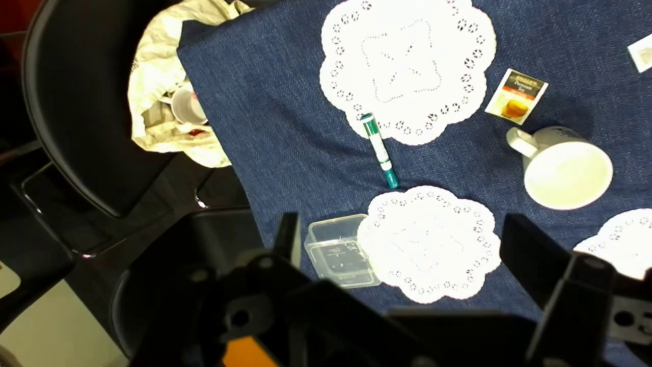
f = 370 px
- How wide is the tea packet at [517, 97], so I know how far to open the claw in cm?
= 5.8
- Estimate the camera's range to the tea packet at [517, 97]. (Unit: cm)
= 52.1
